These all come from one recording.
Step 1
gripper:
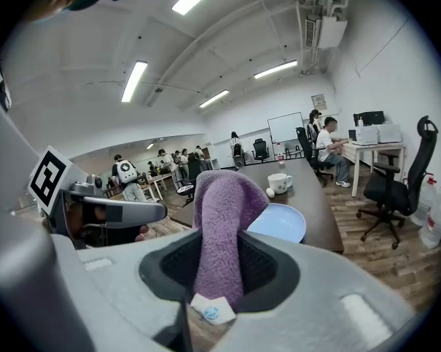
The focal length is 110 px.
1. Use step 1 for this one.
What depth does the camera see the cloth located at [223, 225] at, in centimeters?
The estimated depth of the cloth located at [223, 225] from the camera is 9 centimeters.
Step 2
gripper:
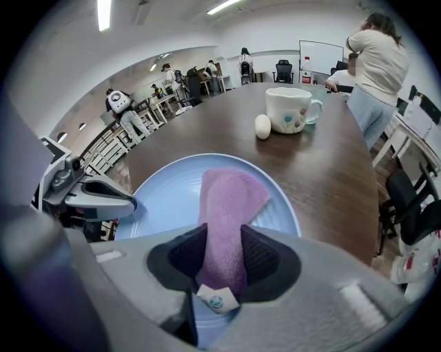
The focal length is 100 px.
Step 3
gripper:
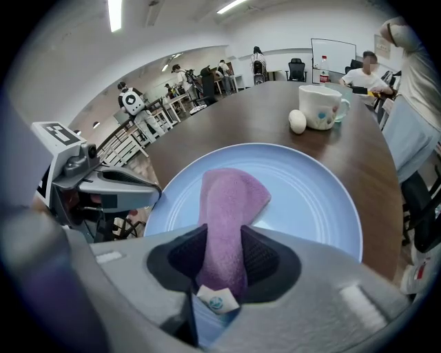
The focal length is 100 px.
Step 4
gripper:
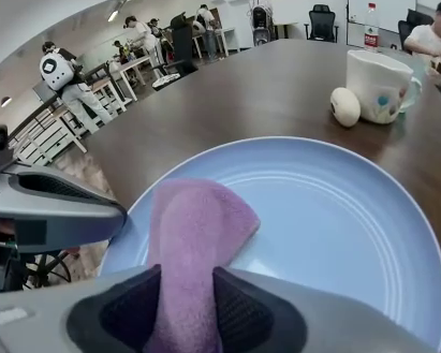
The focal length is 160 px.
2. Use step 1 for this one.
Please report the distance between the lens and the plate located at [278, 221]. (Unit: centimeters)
Relative to the camera, the plate located at [278, 221] sits at a depth of 36 centimeters.
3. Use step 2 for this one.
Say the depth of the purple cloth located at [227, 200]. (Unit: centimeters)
Along the camera's viewing axis, the purple cloth located at [227, 200] is 10 centimeters out.
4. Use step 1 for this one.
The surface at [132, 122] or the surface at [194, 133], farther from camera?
Comparing the surface at [132, 122] with the surface at [194, 133], the object at greater depth is the surface at [194, 133].
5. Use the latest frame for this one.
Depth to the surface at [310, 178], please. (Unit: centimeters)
The estimated depth of the surface at [310, 178] from the camera is 15 centimeters.
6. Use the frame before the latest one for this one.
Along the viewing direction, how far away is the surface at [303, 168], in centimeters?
The z-distance from the camera to the surface at [303, 168] is 12 centimeters.
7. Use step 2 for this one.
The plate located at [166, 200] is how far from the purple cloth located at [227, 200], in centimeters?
The 3D distance between the purple cloth located at [227, 200] and the plate located at [166, 200] comes to 12 centimeters.
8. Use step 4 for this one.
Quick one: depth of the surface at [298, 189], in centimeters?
From where the picture was taken, the surface at [298, 189] is about 15 centimeters away.
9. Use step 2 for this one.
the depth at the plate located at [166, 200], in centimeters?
Seen from the camera, the plate located at [166, 200] lies at a depth of 16 centimeters.
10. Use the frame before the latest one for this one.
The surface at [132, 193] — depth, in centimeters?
The depth of the surface at [132, 193] is 10 centimeters.
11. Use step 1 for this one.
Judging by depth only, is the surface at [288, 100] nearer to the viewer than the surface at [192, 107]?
yes
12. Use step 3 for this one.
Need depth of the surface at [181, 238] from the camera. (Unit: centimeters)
The camera sees the surface at [181, 238] at a depth of 6 centimeters.
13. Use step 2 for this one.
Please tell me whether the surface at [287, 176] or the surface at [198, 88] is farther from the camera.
Between the surface at [287, 176] and the surface at [198, 88], the greater distance from the camera belongs to the surface at [198, 88].
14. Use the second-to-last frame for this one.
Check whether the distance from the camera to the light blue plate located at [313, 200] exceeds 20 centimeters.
no
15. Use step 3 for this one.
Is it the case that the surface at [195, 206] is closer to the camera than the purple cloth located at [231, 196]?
no
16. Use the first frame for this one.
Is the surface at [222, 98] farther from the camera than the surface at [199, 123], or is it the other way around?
When the surface at [222, 98] and the surface at [199, 123] are compared by camera distance, the farther is the surface at [199, 123].
